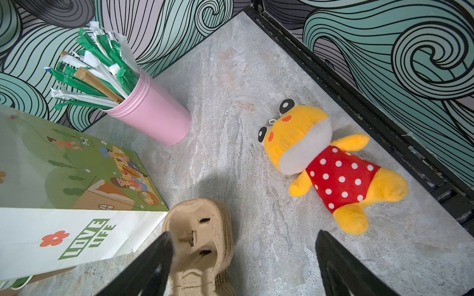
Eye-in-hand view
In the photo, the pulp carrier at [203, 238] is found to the left of the gripper.
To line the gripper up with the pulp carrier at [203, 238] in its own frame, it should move 66 mm left and 171 mm down.
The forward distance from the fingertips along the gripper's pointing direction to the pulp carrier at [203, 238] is 125 mm.
